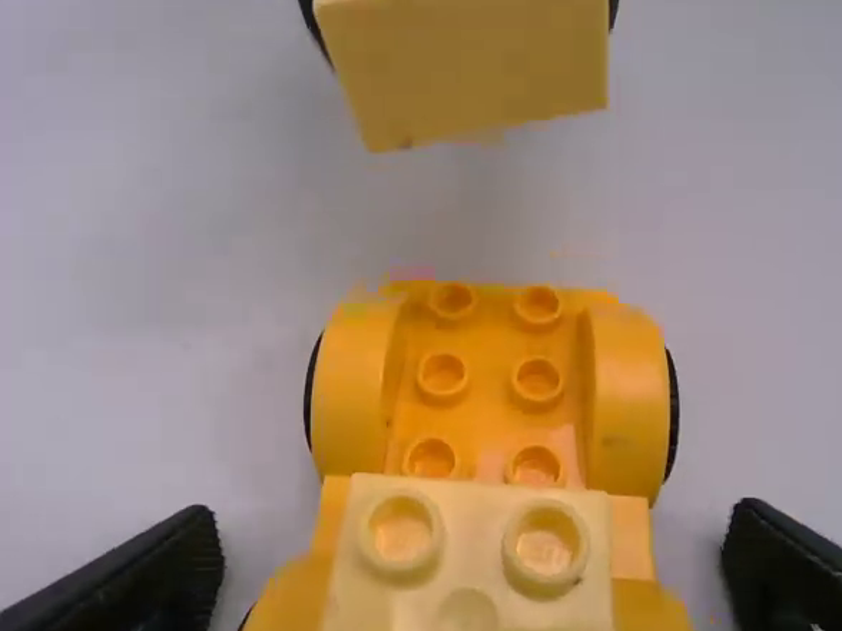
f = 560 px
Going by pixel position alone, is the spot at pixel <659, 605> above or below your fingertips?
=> The spot at pixel <659, 605> appears below the fingertips in the photo.
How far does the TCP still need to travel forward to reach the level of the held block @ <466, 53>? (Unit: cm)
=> Around 1.2 centimetres forward.
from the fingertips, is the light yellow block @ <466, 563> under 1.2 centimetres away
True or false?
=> False
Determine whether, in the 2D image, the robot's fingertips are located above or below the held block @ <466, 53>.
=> In the 2D image, the robot's fingertips are below the held block @ <466, 53>.
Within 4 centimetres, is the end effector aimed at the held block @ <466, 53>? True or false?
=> False
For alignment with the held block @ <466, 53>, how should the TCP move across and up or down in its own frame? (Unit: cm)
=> Shift 0.1 centimetres left and 7.3 centimetres up.
